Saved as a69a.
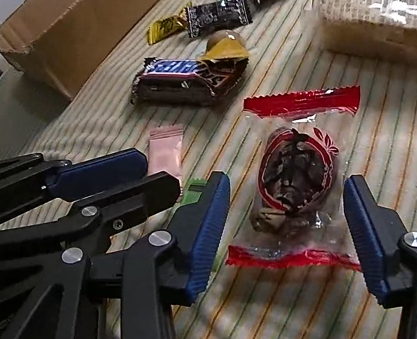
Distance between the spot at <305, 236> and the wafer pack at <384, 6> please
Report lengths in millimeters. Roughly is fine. 131
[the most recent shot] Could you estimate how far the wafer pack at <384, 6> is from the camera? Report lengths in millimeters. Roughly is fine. 128
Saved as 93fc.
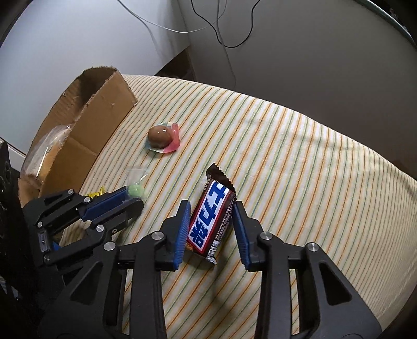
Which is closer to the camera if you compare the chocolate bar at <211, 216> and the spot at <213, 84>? chocolate bar at <211, 216>
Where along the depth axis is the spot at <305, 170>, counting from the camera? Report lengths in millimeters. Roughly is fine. 130
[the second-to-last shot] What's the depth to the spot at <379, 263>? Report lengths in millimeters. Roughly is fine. 69
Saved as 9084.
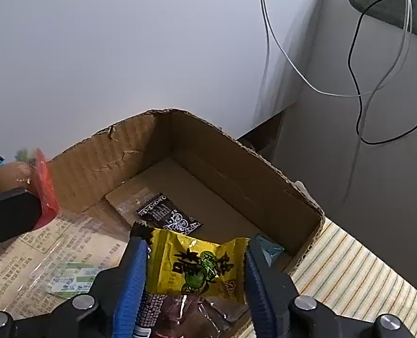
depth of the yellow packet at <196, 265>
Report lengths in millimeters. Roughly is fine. 110
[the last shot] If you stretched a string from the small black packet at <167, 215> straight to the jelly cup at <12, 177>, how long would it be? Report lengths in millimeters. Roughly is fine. 137
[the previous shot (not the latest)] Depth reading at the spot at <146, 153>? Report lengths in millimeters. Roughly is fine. 166
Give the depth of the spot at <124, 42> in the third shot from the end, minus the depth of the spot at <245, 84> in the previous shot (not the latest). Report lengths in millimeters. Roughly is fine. -276
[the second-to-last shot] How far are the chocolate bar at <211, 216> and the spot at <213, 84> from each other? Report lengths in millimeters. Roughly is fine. 631
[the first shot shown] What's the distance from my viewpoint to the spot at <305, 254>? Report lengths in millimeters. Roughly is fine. 112
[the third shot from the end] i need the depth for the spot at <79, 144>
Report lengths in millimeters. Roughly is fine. 210
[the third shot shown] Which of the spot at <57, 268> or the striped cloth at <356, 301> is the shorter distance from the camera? spot at <57, 268>
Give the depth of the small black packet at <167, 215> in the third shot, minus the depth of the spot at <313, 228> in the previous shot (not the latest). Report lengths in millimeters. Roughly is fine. 114
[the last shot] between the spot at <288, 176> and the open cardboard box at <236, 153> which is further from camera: spot at <288, 176>
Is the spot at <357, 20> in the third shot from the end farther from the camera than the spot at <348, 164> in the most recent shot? Nope.
